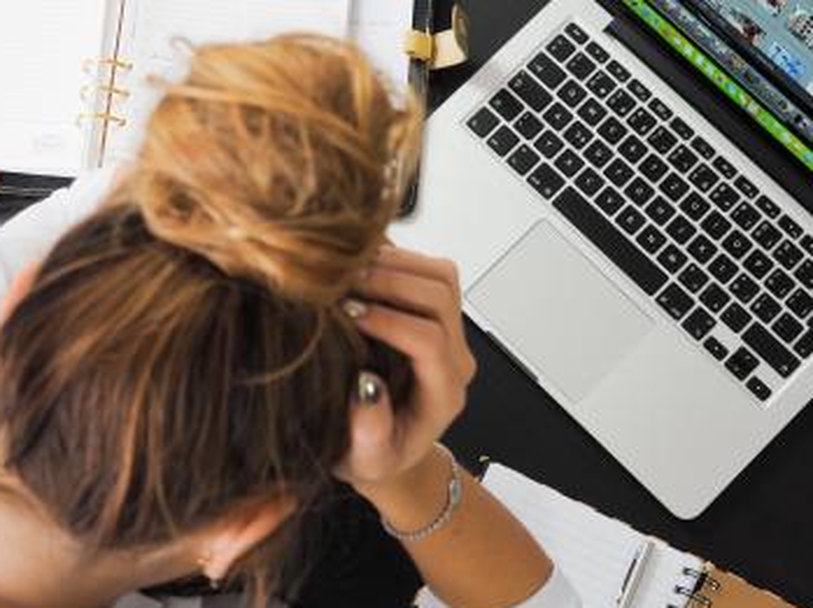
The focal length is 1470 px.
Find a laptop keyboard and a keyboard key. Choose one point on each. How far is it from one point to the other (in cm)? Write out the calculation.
Laptop keyboard: at (669, 210), depth ≈ 99.7 cm
Keyboard key: at (611, 241), depth ≈ 99.7 cm
Offset in the image plane ≈ 4.5 cm
Depth offset = 99.7 − 99.7 = 0.0 cm
Distance = √(offset in the image plane² + depth offset²) = √(4.5² + 0.0²) = 4.5 cm
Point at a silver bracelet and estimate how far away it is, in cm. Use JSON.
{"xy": [443, 513], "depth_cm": 86.6}
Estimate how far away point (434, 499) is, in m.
0.86
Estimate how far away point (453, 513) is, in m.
0.87
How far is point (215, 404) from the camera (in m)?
0.62
